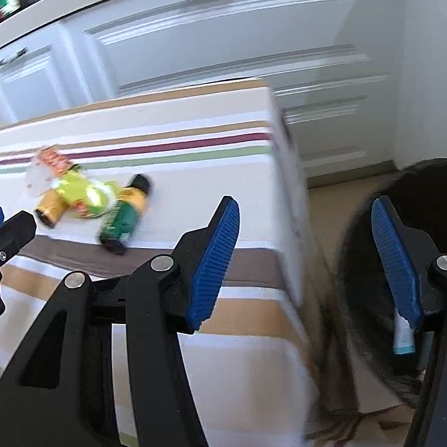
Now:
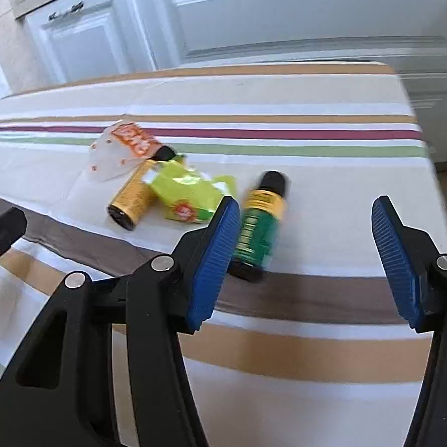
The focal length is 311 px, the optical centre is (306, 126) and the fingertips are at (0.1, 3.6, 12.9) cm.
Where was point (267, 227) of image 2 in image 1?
[125, 212]
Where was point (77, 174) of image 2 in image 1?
[20, 193]
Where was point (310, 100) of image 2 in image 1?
[188, 117]
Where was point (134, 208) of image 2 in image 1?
[52, 210]
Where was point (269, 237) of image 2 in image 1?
[126, 219]
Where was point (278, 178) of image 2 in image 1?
[141, 178]
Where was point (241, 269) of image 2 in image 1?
[109, 243]
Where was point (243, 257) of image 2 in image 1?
[108, 234]
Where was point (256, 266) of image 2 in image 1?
[118, 241]
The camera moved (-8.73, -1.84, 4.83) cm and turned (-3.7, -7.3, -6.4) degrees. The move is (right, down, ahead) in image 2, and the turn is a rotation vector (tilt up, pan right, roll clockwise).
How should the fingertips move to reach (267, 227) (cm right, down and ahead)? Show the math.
Match in image 1: (125, 212)
Lens distortion: too large to triangulate
Estimated depth: about 16.3 cm
Right of the camera: about -2.1 cm
Down from the camera: about 5.5 cm
Offset = (right, down, depth) - fingertips = (-2.1, 5.5, 16.3) - (0.1, 3.6, 12.9) = (-2.2, 1.9, 3.4) cm
Between the fingers? no
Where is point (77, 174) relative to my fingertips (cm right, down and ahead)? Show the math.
Match in image 1: (20, 193)
Lens distortion: too large to triangulate
Estimated depth: about 22.8 cm
Right of the camera: about -21.2 cm
Down from the camera: about 4.4 cm
Offset = (right, down, depth) - fingertips = (-21.2, 4.4, 22.8) - (0.1, 3.6, 12.9) = (-21.3, 0.8, 9.9) cm
Between the fingers? no
